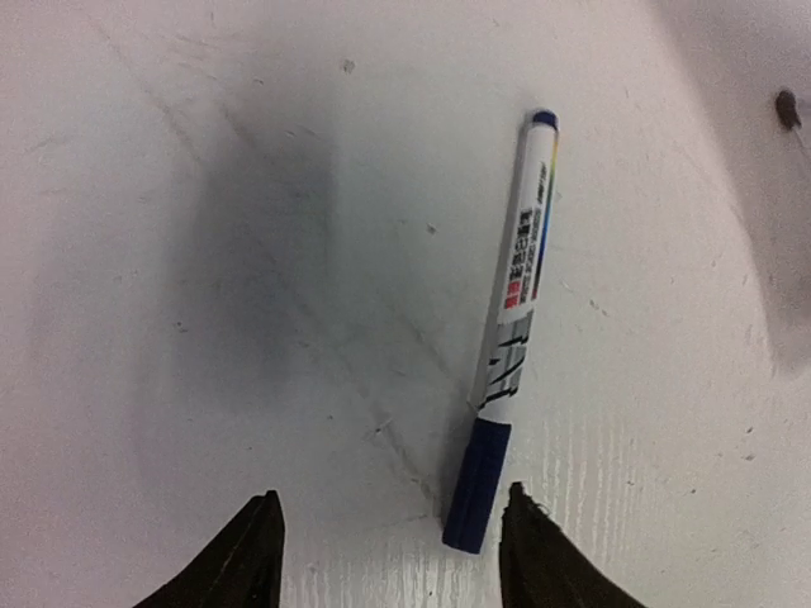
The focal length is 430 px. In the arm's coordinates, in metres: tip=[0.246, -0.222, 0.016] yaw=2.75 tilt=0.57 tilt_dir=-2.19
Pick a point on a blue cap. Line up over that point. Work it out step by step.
Blue cap: pixel (478, 487)
Spot straight below the gripper: (385, 484)
Error right in the picture: about 0.026 m
Error up in the picture: about 0.000 m
Picture right, in the arm's axes = (cos(yaw), sin(yaw)) = (cos(2.75), sin(2.75)) = (-0.924, 0.382)
Picture up, in the arm's axes = (-sin(yaw), cos(yaw)) = (-0.382, -0.924)
Move = error right * picture right + error up * picture up = 0.026 * (-0.924, 0.382) + 0.000 * (-0.382, -0.924) = (-0.024, 0.010) m
Goal = tip + move = (0.246, -0.222) + (-0.024, 0.010) = (0.222, -0.212) m
Length of the move = sqrt((-0.024)^2 + 0.010^2) = 0.026 m
Already lined up (within 0.02 m)? 0.026 >= 0.02, so no
